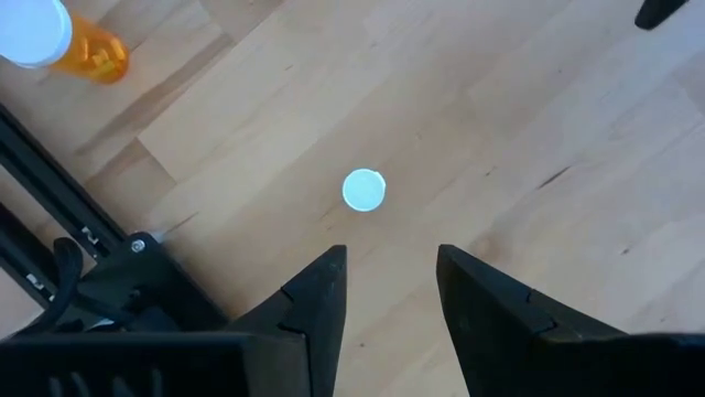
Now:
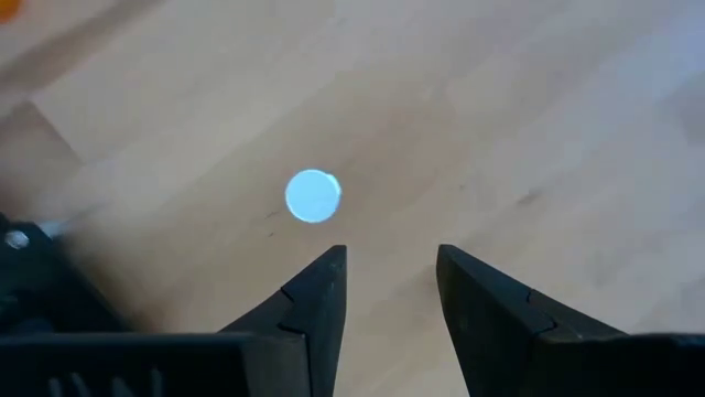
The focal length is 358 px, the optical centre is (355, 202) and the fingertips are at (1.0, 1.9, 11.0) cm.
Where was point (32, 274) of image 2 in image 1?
[149, 272]
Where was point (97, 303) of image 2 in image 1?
[198, 294]
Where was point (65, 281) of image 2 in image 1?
[174, 277]
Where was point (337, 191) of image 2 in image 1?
[383, 185]
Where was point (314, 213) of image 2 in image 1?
[365, 205]
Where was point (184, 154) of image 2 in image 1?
[255, 167]
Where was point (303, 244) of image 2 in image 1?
[356, 234]
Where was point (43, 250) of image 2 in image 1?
[156, 253]
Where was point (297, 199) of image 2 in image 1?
[351, 194]
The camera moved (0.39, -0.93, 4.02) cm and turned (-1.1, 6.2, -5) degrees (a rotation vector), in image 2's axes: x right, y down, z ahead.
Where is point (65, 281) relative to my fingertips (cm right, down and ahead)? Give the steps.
Same point in image 1: (174, 277)
Lens distortion: small
Without the rotation = (174, 277) rotated by (1.1, -6.2, 5) degrees = (117, 256)
Parallax in x = 117 - 65 = 52 px
Pixels from centre = 117 - 355 = -238 px
Depth = (focal length * move right - pixels from centre * move ahead) / parallax = (358 * 0.39 - (-238) * 4.02) / 52 = (139.62 - (-956.76)) / 52 = 1096.38 / 52 = 21.1 cm
Right of the camera ~ -17.3 cm
Down from the camera ~ 4.8 cm
From the fingertips = (right, down, depth) - fingertips = (-17.3, 4.8, 21.1) - (1.0, 1.9, 11.0) = (-18.3, 2.9, 10.1) cm
Is that point where the fingertips would close? no
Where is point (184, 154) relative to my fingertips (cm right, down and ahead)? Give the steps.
Same point in image 1: (255, 167)
Lens distortion: small
Without the rotation = (255, 167) rotated by (1.1, -6.2, 5) degrees = (215, 148)
Parallax in x = 215 - 184 = 31 px
Pixels from centre = 215 - 355 = -140 px
Depth = (focal length * move right - pixels from centre * move ahead) / parallax = (358 * 0.39 - (-140) * 4.02) / 31 = (139.62 - (-562.8)) / 31 = 702.42 / 31 = 22.7 cm
Right of the camera = (x - centre x) * depth / focal length = (184 - 355) * 22.7 / 358 = -10.8 cm
Down from the camera = (y - centre y) * depth / focal length = (154 - 202) * 22.7 / 358 = -3.0 cm
From the fingertips = (right, down, depth) - fingertips = (-10.8, -3.0, 22.7) - (1.0, 1.9, 11.0) = (-11.8, -4.9, 11.7) cm
Is that point where the fingertips would close? no
